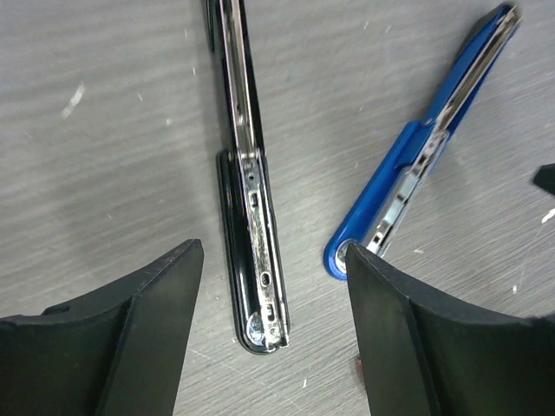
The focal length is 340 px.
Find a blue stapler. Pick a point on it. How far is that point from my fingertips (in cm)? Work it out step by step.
Where the fingertips would meet: at (272, 248), depth: about 14.9 cm
Blue stapler: at (370, 223), depth: about 26.8 cm
Forward = object depth - fingertip depth = 26.8 - 14.9 = 11.9 cm
Right of the fingertips: about 7.5 cm
Down from the fingertips: about -0.6 cm
Total distance = sqrt(forward^2 + right^2 + down^2) = sqrt(11.9^2 + 7.5^2 + (-0.6)^2) = 14.1 cm
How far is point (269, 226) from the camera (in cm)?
23.7
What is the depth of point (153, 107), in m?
0.24
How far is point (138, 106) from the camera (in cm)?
23.7
